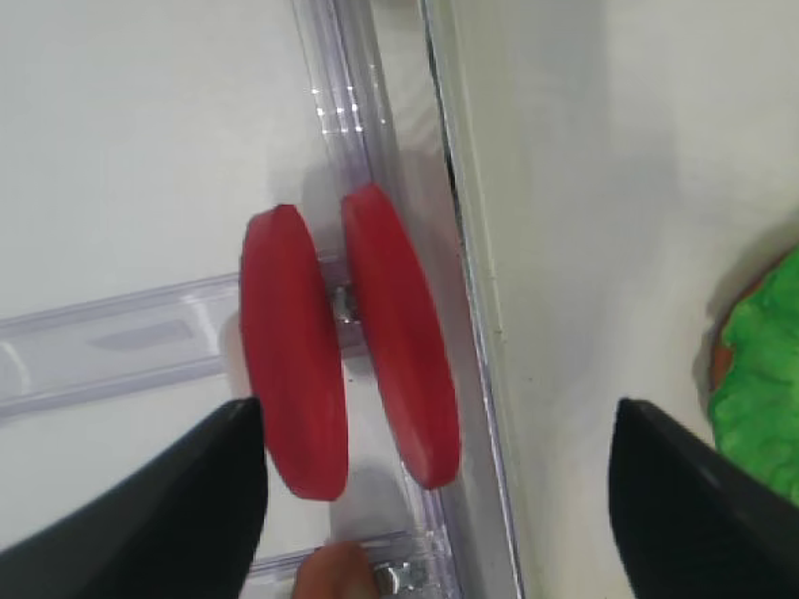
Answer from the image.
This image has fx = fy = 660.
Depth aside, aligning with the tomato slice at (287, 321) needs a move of 3.4 cm left and 0.5 cm up.
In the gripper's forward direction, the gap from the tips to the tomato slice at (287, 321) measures 3.4 cm.
